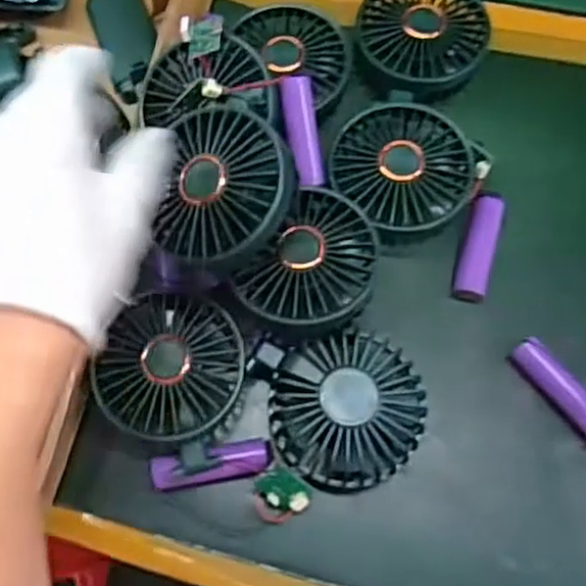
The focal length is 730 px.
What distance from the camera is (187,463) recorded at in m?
0.411

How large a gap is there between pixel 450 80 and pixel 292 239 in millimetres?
164

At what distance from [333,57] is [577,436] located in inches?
10.91

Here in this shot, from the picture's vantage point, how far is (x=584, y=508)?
1.422 ft

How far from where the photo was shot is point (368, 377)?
0.407 meters

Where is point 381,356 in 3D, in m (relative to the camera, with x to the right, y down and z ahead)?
(0.049, 0.035, 0.423)

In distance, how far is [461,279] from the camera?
0.466m

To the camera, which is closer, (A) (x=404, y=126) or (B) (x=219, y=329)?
(B) (x=219, y=329)

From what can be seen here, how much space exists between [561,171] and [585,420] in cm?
17.1

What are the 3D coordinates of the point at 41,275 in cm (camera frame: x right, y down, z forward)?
(-9.4, -0.6, 26.7)

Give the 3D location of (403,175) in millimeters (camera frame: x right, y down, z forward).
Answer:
(67, -72, 454)

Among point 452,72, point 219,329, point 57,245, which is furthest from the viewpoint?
point 452,72

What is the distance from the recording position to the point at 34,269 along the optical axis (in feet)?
0.879

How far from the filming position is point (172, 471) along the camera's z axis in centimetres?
41.2

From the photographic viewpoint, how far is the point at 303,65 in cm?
47.8

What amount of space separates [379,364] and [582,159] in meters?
0.215

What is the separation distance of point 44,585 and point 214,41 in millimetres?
301

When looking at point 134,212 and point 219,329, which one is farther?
point 219,329

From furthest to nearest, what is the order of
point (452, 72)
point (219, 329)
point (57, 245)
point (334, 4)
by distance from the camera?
point (334, 4) → point (452, 72) → point (219, 329) → point (57, 245)

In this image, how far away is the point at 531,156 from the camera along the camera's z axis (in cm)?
51.6

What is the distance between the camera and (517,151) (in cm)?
51.8

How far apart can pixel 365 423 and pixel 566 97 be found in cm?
27.5

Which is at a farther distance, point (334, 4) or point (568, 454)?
point (334, 4)
